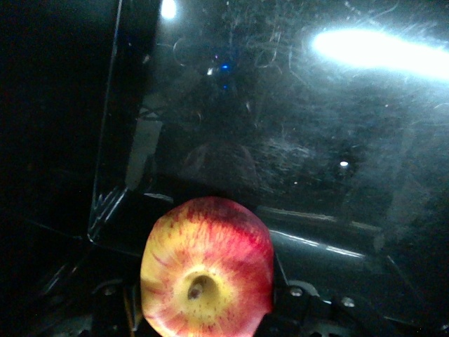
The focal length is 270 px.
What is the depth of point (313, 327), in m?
0.097
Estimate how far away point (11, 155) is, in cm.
10.0
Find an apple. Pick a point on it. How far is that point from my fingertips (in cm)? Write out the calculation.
Where the fingertips would meet: pixel (209, 274), depth ≈ 16.4 cm
Apple: pixel (207, 271), depth ≈ 11.6 cm
Ahead = object depth − fingertip depth = 11.6 − 16.4 = -4.8 cm
Right of the fingertips ≈ 0.2 cm
Down from the fingertips ≈ -1.9 cm
Straight-line distance = √(ahead² + right² + down²) = √((-4.8)² + 0.2² + (-1.9)²) = 5.2 cm
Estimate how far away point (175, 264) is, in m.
0.116
